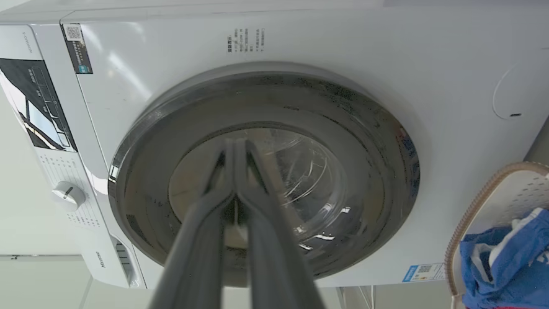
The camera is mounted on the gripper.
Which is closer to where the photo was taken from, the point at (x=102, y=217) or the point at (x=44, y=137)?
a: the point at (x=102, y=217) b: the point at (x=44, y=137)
b: the point at (x=44, y=137)

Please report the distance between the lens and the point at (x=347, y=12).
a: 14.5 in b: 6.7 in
a: 14.5 in

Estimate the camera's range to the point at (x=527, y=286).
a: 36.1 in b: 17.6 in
b: 17.6 in

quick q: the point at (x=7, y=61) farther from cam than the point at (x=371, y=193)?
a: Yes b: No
b: No

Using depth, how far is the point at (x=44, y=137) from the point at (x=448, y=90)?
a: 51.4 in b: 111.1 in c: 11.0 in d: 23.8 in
d: 23.8 in

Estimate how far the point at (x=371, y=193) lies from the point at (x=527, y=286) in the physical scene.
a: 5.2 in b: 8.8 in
b: 8.8 in

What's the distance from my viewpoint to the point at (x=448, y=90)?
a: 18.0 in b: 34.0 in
a: 18.0 in

